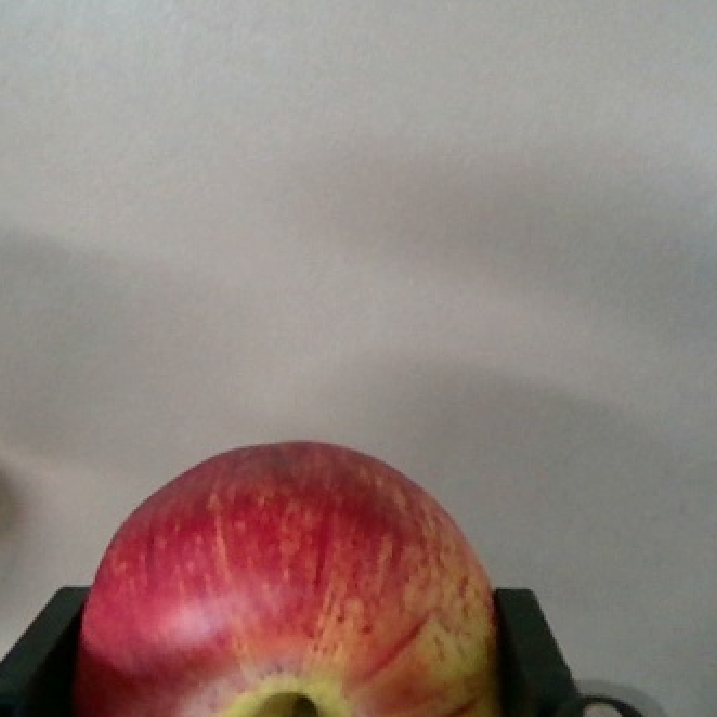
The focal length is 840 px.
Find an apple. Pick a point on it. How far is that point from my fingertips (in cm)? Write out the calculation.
Where the fingertips would meet: at (294, 649), depth ~ 16.4 cm
Apple: at (289, 663), depth ~ 12.2 cm
Forward = object depth - fingertip depth = 12.2 - 16.4 = -4.2 cm
Right of the fingertips ~ 0.2 cm
Down from the fingertips ~ -1.4 cm
Total distance = sqrt(forward**2 + right**2 + down**2) = sqrt((-4.2)**2 + 0.2**2 + (-1.4)**2) = 4.4 cm
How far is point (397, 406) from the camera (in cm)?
28.3
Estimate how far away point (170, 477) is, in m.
0.29
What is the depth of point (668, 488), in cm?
28.8
